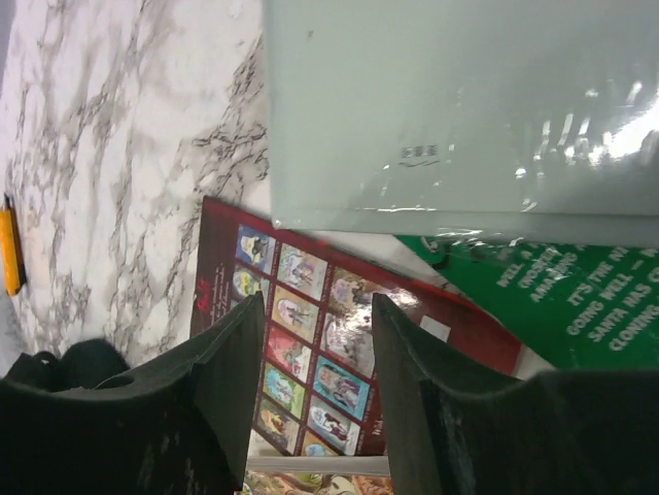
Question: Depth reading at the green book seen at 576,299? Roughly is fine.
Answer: 11 cm

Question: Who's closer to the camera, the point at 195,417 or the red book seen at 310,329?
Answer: the point at 195,417

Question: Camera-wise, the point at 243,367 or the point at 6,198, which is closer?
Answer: the point at 243,367

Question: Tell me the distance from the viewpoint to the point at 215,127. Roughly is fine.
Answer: 24 cm

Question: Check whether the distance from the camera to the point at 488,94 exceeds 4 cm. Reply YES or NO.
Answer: YES

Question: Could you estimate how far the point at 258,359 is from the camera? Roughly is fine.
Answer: 14 cm

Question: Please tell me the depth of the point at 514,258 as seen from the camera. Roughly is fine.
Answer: 12 cm

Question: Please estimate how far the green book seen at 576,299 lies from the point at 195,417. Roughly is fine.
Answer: 10 cm

